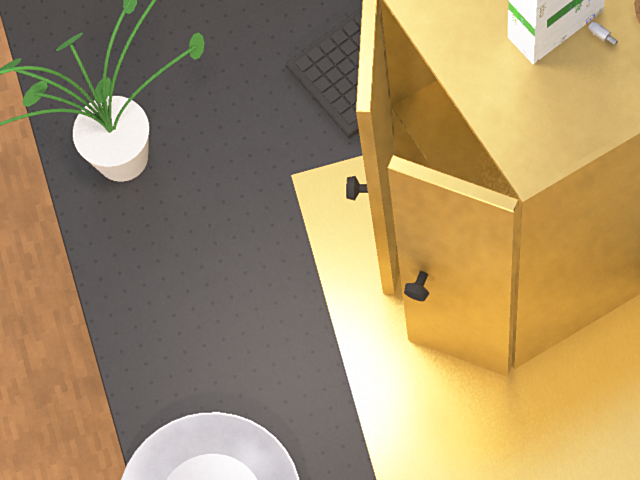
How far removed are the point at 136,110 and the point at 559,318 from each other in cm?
57.9

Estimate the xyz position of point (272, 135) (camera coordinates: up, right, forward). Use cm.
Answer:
(13.1, -6.0, 256.1)

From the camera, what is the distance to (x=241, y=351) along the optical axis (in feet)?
8.090

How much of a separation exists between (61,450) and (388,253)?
1.078 m

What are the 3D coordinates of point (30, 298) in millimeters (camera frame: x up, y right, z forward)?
(-96, -474, 3333)

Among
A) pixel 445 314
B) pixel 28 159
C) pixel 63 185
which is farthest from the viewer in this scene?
pixel 28 159

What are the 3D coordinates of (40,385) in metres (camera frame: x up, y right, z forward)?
(-0.234, -0.450, 3.280)

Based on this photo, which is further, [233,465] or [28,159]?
[28,159]

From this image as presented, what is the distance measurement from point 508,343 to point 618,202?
284 millimetres

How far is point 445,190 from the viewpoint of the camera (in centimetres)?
193.0

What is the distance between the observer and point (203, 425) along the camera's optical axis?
242.1 cm

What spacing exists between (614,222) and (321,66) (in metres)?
0.569

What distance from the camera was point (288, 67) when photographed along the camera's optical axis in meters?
2.578

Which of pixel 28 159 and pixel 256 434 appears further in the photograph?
pixel 28 159

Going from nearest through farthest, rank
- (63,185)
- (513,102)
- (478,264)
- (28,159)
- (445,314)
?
(513,102), (478,264), (445,314), (63,185), (28,159)

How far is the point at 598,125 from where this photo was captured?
1.934m

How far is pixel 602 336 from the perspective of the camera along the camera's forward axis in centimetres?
243.6

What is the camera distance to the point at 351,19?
2.592 meters

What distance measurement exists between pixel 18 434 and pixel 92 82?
33.42 inches

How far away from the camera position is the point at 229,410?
8.009 feet

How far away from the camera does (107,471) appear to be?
10.572 ft

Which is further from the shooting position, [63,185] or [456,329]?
[63,185]

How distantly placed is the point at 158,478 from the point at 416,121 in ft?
1.757
